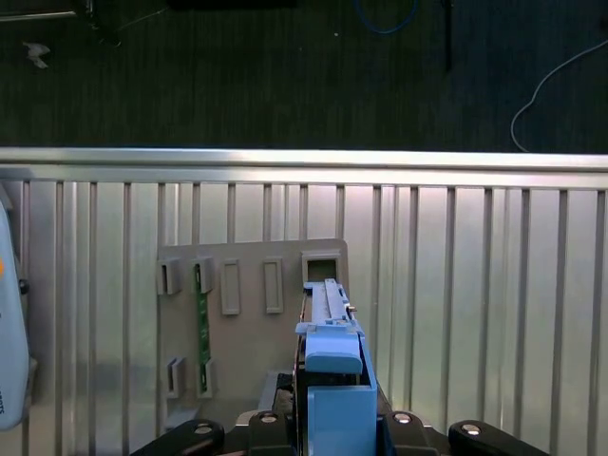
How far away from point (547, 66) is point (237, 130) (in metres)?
1.04

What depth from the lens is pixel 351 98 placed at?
1.24 metres

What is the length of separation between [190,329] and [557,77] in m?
1.39

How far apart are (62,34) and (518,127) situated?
1.56 metres

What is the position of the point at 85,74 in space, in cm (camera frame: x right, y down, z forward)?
(-74.9, -54.0, 126.8)

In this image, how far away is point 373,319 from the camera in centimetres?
41.3

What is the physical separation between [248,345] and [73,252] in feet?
0.74

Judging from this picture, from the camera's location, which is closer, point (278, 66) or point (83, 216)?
point (83, 216)

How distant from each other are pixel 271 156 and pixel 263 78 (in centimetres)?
94.7

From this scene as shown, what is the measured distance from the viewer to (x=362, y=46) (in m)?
1.24

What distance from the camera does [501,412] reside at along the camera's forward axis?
412 millimetres

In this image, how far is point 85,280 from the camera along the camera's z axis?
0.42 meters

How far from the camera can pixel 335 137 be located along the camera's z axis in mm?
1244

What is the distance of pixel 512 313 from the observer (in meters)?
0.41

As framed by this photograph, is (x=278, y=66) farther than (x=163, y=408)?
Yes

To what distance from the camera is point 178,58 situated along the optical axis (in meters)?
1.25

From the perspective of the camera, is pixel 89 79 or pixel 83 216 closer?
pixel 83 216

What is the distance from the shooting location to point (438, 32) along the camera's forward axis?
4.026 feet

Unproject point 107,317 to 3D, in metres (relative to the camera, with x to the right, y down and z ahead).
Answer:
(-0.223, 0.097, 0.424)

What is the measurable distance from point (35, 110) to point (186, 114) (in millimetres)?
533

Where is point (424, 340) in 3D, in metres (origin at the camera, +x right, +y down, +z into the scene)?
(0.132, 0.119, 0.412)
